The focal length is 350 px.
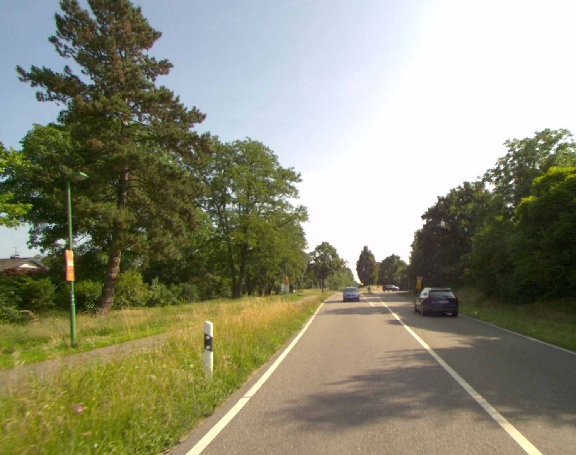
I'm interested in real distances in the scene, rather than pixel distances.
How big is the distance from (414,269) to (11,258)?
6590 centimetres

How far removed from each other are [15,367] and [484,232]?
104 feet

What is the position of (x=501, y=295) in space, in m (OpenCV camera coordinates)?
(14.18, 4.31, 20.76)

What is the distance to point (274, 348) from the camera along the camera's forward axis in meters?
8.80

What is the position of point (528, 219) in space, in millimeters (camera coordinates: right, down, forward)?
(12720, -547, 16833)

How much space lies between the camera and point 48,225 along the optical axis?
28891mm

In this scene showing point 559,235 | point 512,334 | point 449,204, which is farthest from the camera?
point 449,204

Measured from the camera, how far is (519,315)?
50.9 feet

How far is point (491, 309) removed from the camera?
69.6 ft

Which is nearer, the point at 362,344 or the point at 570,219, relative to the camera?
the point at 362,344

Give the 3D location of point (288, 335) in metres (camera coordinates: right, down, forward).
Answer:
(0.10, 3.51, 11.21)

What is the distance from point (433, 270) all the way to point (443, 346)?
4435cm

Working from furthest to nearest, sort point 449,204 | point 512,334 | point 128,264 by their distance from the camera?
point 449,204 → point 128,264 → point 512,334

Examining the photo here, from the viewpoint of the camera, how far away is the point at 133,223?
57.8 feet

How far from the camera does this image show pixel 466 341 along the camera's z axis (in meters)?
9.14

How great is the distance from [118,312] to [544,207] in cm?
2486

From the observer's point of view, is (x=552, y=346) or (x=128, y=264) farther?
(x=128, y=264)

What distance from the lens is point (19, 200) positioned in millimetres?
27164

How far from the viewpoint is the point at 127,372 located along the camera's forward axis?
5.59 metres

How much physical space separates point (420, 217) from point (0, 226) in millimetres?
40100

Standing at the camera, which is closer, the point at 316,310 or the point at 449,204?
the point at 316,310

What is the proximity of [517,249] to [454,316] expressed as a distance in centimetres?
835

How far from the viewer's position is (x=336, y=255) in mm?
67109
